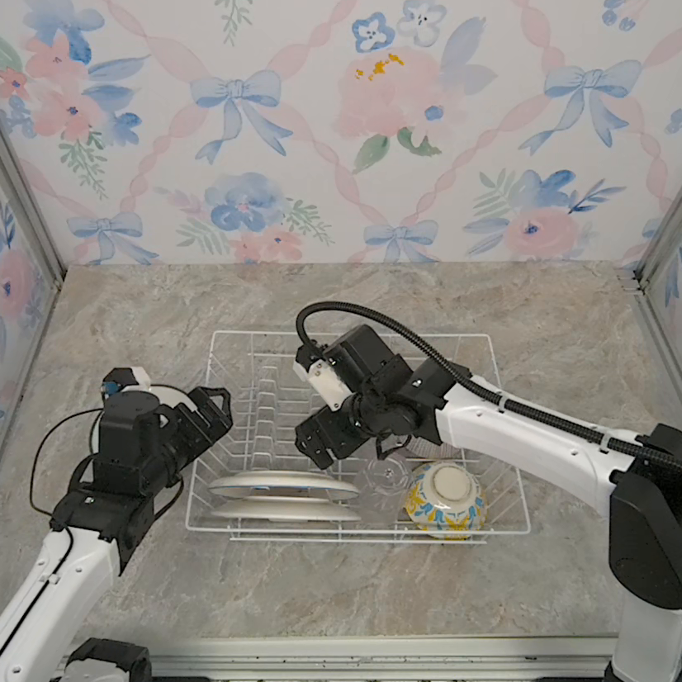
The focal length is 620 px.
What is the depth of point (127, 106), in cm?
99.7
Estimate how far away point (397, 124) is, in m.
1.013
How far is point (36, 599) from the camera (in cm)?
49.7
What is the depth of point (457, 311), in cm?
116.5
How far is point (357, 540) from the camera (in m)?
0.891
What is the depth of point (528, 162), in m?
1.064
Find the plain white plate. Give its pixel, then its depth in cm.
(286, 506), 93.0 cm
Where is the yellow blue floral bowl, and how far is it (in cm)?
(444, 500), 85.1 cm
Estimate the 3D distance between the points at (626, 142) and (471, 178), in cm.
25.5
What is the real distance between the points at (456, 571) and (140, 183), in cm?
82.7
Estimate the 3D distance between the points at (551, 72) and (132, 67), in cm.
64.2
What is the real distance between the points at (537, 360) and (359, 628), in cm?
55.8
